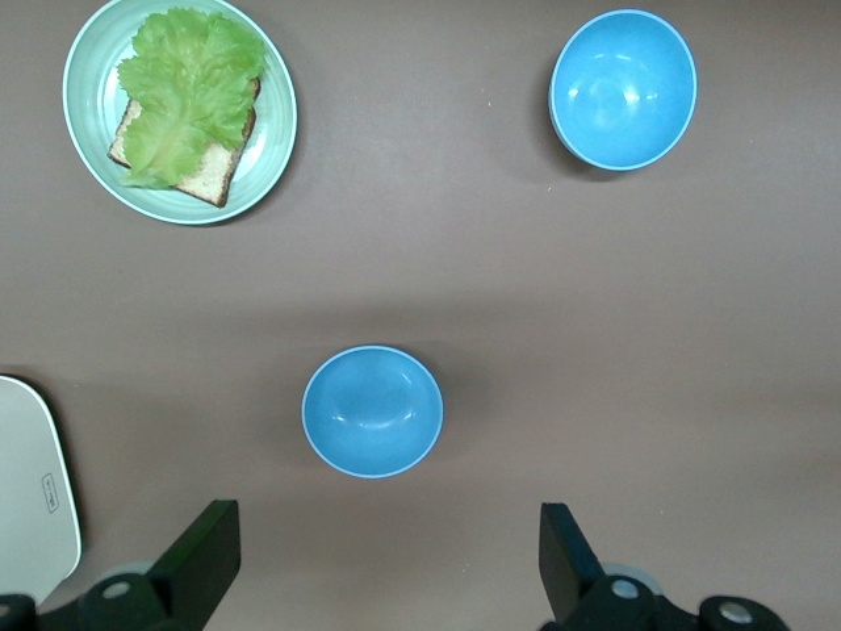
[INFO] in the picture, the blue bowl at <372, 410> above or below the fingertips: above
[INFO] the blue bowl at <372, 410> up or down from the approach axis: down
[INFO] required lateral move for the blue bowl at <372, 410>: left
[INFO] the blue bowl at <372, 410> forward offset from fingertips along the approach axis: 0.37m
